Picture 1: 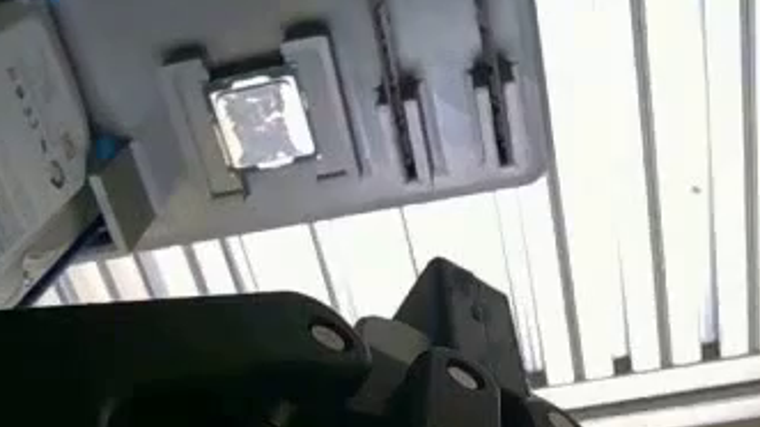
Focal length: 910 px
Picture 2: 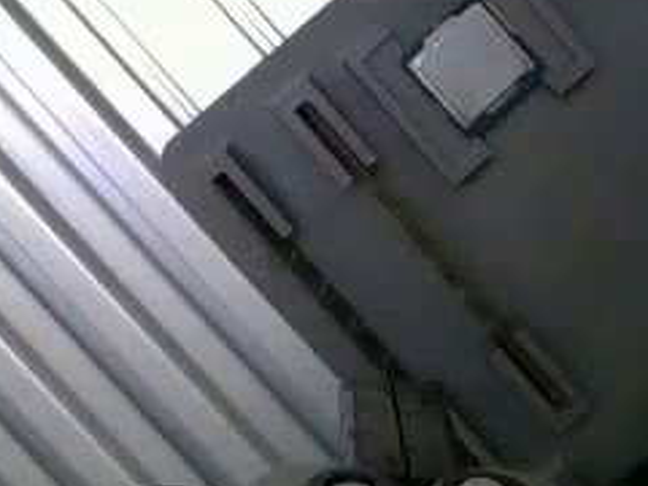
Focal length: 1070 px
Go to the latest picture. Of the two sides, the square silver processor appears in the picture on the right.
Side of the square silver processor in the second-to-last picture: left.
